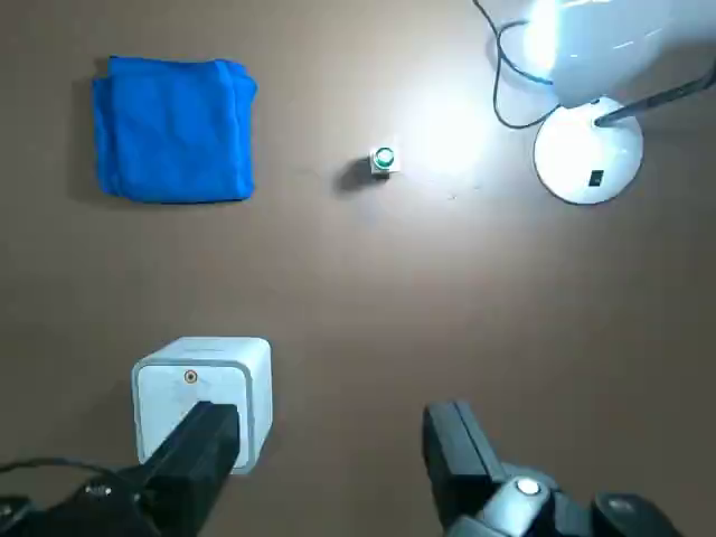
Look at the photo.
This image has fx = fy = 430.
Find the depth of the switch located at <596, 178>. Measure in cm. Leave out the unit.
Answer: 56.0
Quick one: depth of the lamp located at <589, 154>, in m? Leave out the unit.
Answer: 0.561
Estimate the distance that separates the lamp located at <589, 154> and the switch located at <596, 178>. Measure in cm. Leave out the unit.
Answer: 3.2
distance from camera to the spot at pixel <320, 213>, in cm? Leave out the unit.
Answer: 60.1
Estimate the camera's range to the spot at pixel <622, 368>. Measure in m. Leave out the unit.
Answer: 0.618
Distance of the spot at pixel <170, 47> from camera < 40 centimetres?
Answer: No
